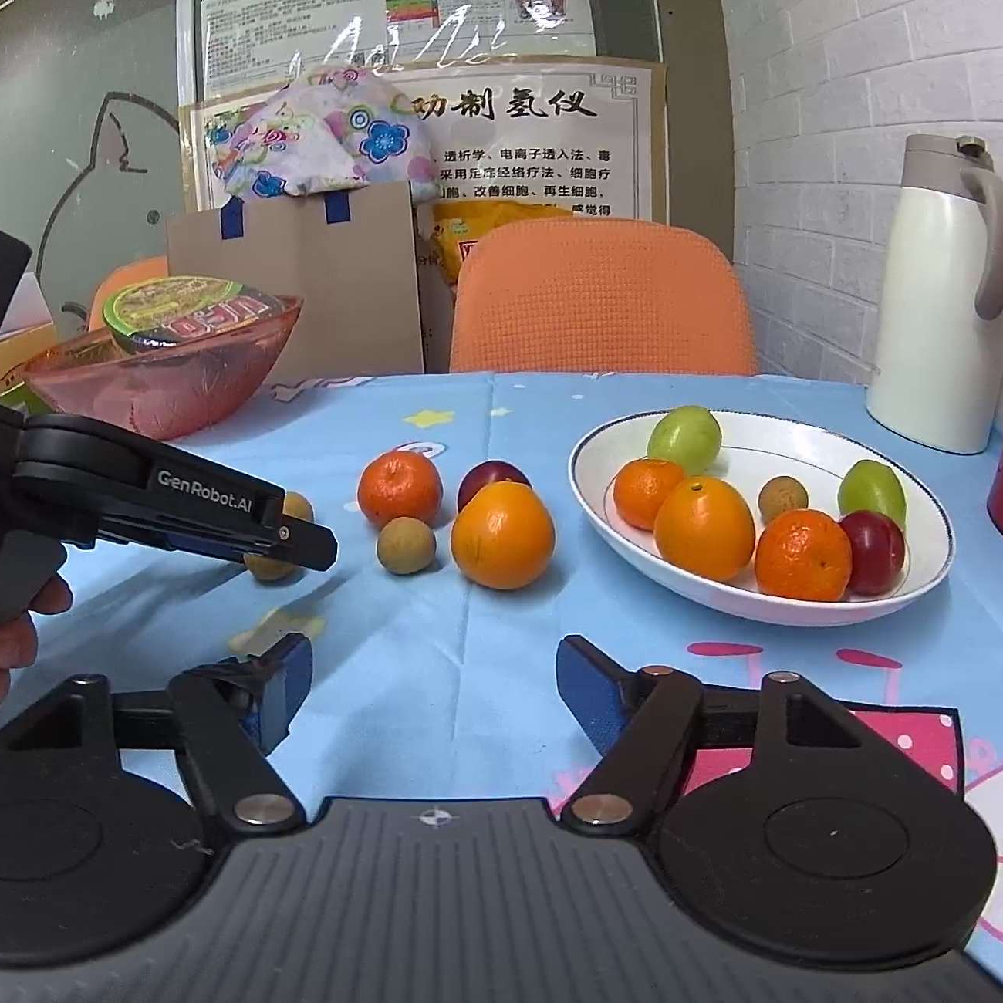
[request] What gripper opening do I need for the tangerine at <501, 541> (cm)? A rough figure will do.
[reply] 4
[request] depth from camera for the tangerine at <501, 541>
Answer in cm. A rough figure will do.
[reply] 22
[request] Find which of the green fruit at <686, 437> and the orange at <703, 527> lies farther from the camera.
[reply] green fruit
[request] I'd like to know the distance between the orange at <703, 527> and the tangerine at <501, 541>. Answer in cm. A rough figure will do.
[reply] 8
